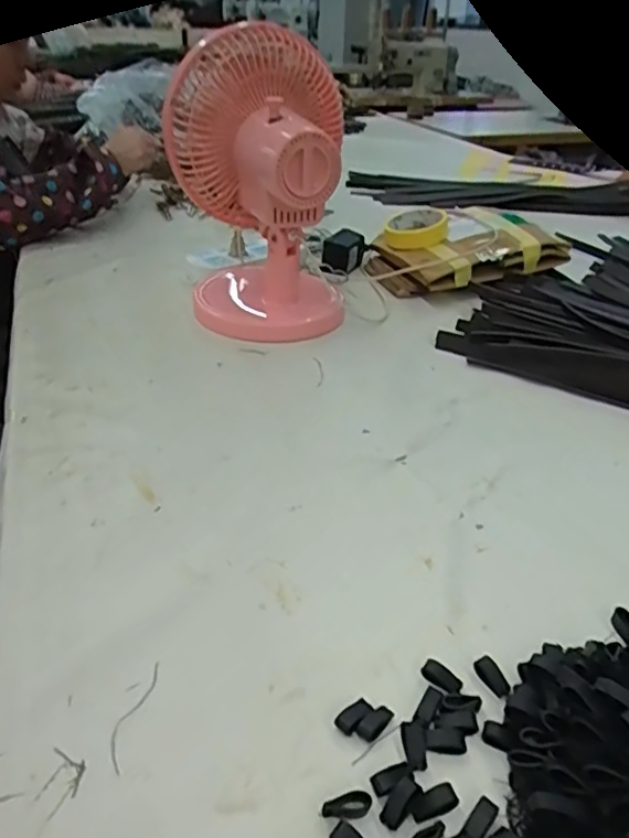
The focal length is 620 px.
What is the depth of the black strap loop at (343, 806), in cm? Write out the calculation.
Edge pixels: (322, 804), (371, 804)
Real span ≈ 2.4 cm
Span in pixels = 371 - 322 = 49 px
Distance = focal length × real span / span in pixels = 620 × 2.4 / 49 = 30.4 cm
